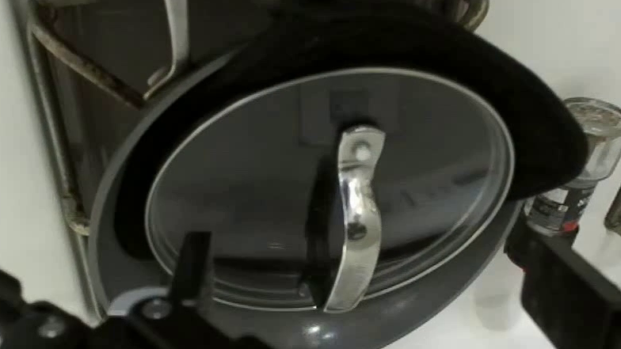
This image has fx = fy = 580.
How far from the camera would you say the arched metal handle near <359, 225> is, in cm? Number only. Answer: 23
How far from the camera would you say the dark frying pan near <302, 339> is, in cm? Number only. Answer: 31
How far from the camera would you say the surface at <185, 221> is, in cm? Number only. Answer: 26
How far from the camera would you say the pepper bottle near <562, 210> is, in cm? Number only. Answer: 38
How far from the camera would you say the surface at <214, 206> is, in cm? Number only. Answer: 26
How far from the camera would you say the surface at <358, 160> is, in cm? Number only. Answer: 23
